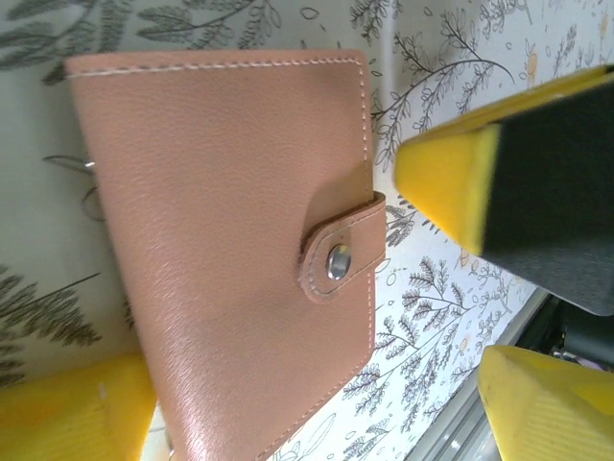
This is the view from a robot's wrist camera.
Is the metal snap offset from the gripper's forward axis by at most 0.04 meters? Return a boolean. true
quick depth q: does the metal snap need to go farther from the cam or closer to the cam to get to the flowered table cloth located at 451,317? farther
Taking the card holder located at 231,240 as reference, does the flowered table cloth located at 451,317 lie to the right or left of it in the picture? right
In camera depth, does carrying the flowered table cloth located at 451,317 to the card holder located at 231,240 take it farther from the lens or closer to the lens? closer
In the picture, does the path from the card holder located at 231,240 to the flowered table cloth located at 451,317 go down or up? down
